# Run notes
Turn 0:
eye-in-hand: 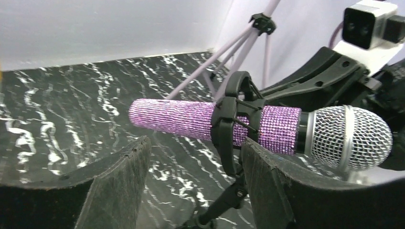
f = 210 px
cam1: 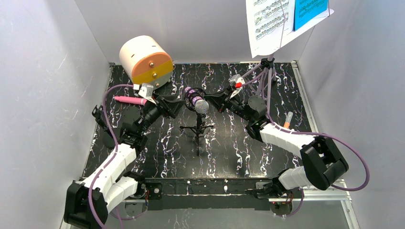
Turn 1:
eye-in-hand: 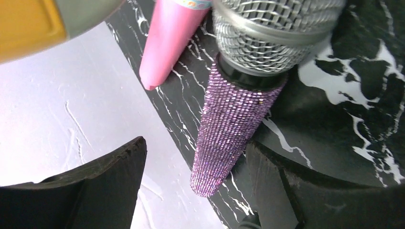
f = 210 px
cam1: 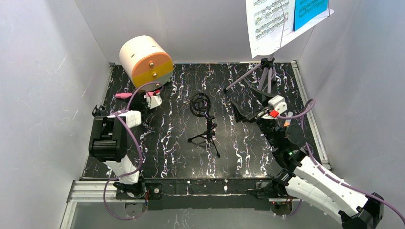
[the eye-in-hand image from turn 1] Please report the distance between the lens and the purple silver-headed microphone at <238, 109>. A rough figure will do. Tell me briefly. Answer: It's about 0.11 m away.
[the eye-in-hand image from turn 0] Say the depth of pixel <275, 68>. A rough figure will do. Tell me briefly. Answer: Maybe 0.78 m.
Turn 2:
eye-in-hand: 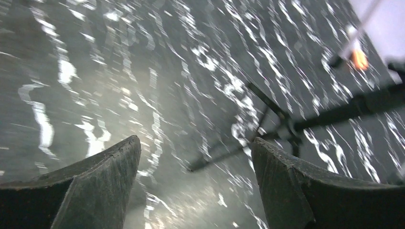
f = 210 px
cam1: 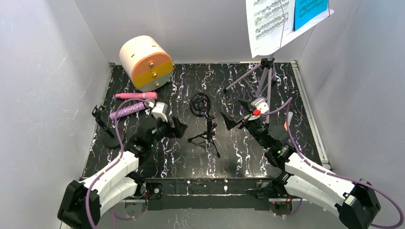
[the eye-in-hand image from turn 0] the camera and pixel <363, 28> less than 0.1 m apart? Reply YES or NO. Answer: NO
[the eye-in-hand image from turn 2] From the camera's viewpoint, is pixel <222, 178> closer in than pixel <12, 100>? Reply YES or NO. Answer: NO
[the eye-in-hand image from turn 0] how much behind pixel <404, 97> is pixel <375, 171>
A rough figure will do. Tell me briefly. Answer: About 0.44 m.
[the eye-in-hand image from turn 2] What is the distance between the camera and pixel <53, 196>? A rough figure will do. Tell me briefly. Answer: It's roughly 0.06 m from the lens.
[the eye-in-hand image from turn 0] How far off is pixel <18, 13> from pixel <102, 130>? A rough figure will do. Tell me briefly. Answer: 0.29 m
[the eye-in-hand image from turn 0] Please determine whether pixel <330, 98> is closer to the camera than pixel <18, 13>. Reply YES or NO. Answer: YES
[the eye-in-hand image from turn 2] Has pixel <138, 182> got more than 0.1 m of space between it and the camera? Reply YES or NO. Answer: YES
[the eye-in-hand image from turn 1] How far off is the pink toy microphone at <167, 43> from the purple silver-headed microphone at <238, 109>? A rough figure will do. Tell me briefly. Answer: That's roughly 0.09 m.
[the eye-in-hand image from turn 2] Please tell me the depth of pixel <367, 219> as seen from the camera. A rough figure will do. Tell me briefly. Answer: Approximately 0.05 m.
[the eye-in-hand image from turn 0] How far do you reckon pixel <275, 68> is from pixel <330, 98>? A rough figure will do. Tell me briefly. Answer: Roughly 0.60 m.
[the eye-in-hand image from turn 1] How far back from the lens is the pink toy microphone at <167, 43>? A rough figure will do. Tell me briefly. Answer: Somewhere near 0.16 m.
